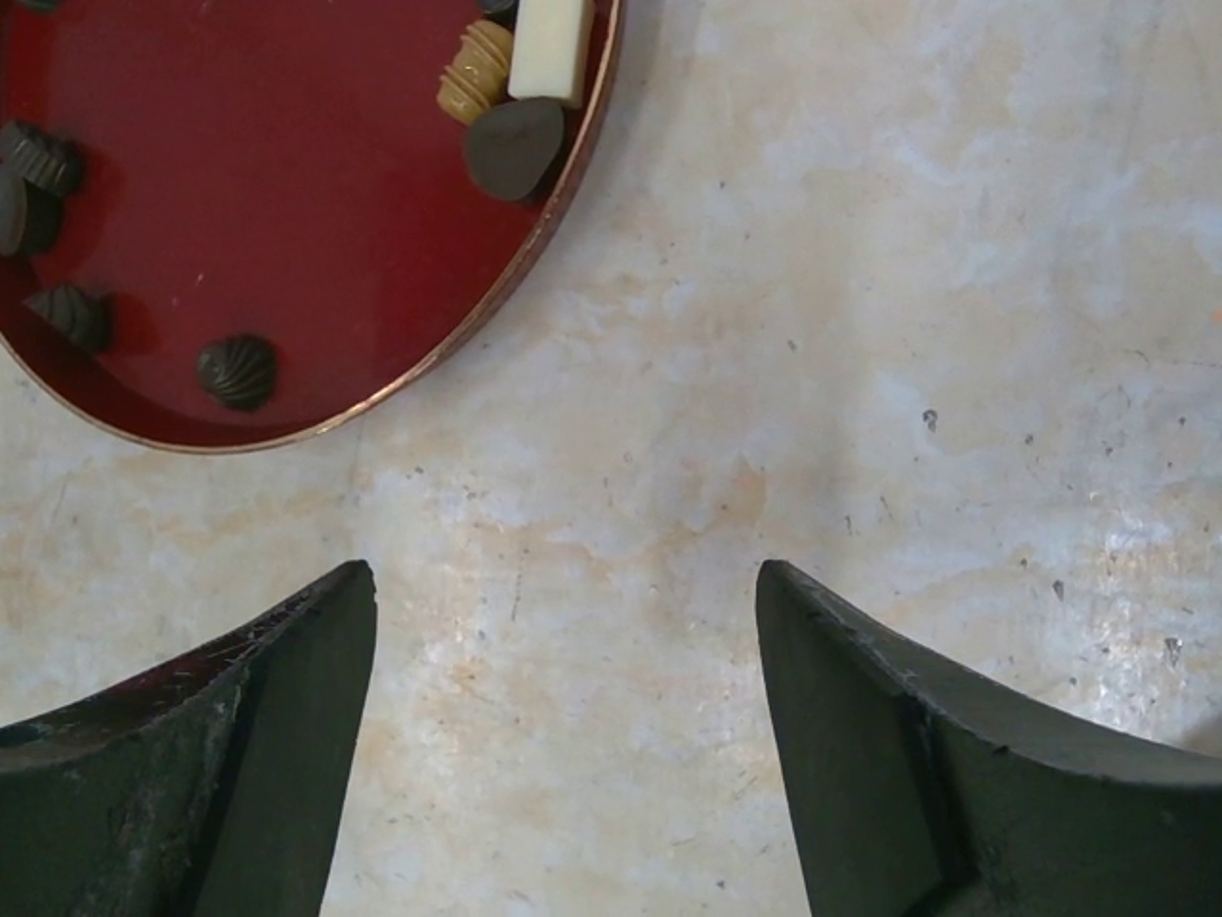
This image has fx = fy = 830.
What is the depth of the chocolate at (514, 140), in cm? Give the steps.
Physical span ≈ 3.1 cm
Edge pixels: (514, 102), (514, 201)
Span in the image = 201 - 102 = 99 px
Distance from the camera = focal length * physical span / span in the image = 830 * 3.1 / 99 = 26.0 cm
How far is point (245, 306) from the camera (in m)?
0.311
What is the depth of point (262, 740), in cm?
9.2
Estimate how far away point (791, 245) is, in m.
0.245
